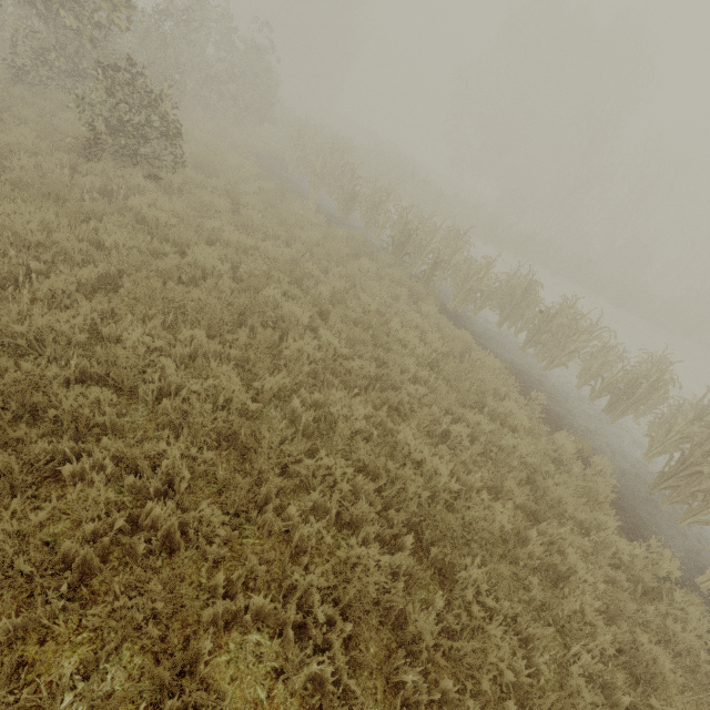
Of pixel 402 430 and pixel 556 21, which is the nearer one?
pixel 402 430

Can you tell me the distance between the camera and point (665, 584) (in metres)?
4.98

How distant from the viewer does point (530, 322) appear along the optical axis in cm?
1102

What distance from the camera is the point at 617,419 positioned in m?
9.14

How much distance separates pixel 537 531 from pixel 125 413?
5.63 meters

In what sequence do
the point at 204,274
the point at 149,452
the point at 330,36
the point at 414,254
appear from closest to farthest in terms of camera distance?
1. the point at 149,452
2. the point at 204,274
3. the point at 414,254
4. the point at 330,36

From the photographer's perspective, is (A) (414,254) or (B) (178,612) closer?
(B) (178,612)

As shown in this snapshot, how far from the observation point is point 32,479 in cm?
322

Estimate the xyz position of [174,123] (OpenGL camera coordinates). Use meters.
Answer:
(-4.38, 5.62, -8.63)

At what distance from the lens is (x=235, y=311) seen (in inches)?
238

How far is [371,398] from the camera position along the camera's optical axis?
5.74 meters

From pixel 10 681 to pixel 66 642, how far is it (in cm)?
30

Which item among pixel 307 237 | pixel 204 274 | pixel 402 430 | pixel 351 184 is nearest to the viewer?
pixel 402 430

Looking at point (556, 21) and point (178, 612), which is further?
point (556, 21)

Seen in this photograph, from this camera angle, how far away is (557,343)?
10016 mm

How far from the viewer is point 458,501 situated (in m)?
4.68

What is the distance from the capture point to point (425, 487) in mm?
4816

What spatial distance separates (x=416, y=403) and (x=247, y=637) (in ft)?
13.2

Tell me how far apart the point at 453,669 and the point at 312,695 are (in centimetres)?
143

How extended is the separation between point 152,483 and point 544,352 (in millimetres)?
10089

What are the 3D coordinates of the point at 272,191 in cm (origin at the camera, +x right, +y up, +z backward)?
(-283, 561, -1216)

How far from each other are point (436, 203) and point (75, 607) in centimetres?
2243

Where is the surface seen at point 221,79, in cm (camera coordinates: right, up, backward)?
(-645, 1331, -1714)
